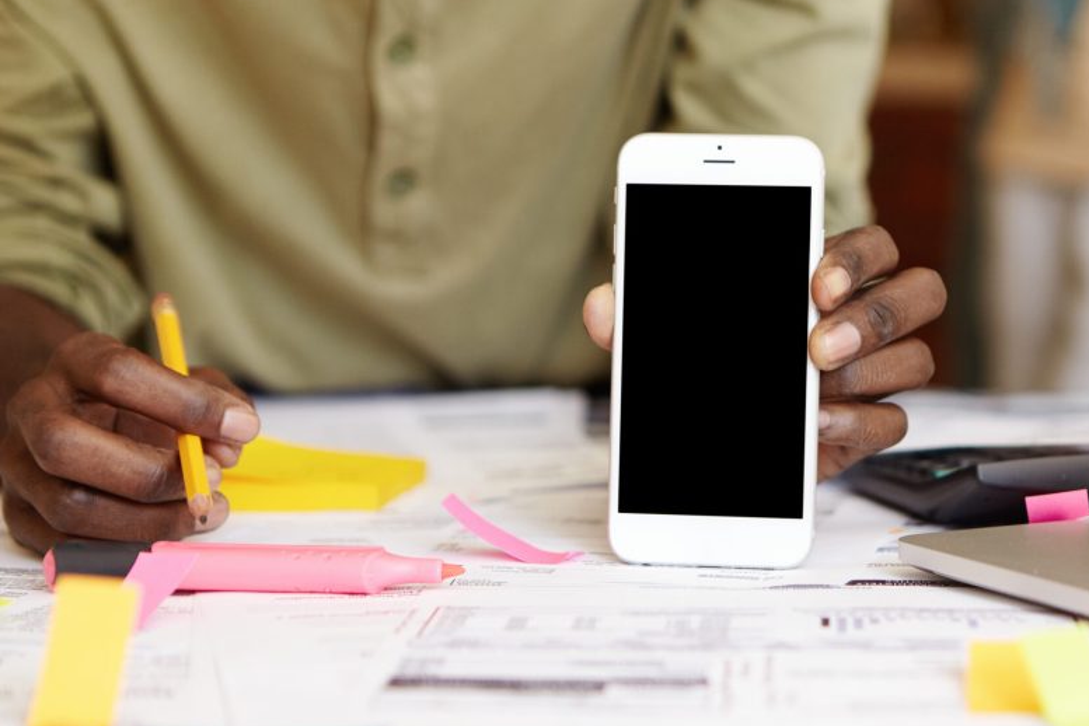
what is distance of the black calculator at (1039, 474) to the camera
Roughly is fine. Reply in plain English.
That's 892mm.
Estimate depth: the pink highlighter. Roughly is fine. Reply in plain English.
That's 811mm.
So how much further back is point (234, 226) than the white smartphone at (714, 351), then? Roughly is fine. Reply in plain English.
Roughly 353mm.
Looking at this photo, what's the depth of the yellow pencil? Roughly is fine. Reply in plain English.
Looks like 864mm.
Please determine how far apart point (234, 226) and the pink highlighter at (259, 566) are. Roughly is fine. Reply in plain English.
roughly 434mm
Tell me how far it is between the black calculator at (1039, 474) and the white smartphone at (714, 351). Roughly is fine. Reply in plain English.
~121mm
